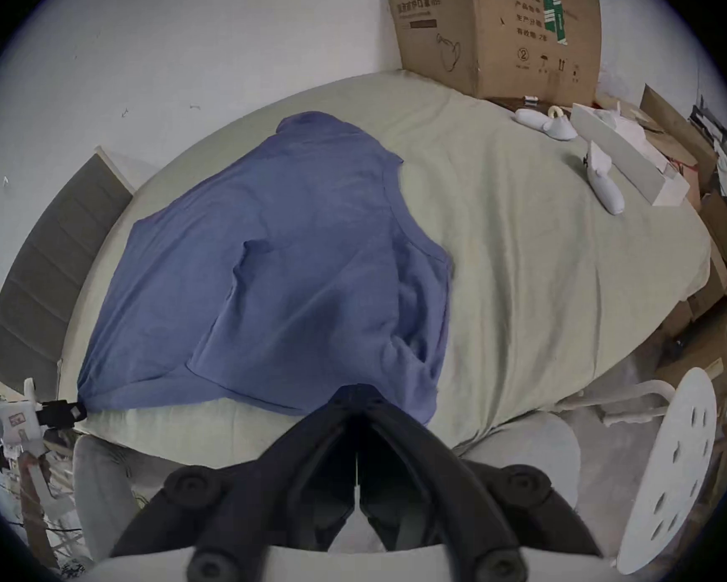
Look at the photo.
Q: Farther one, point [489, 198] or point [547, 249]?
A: Measured from the camera, the farther of point [489, 198] and point [547, 249] is point [489, 198].
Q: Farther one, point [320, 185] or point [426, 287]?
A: Measured from the camera, the farther of point [320, 185] and point [426, 287] is point [320, 185].
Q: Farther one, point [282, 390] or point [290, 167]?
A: Measured from the camera, the farther of point [282, 390] and point [290, 167] is point [290, 167].
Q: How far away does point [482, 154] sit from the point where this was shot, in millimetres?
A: Point [482, 154] is at a depth of 280 millimeters.
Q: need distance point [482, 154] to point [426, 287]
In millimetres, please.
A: From point [482, 154] to point [426, 287] it is 247 millimeters.
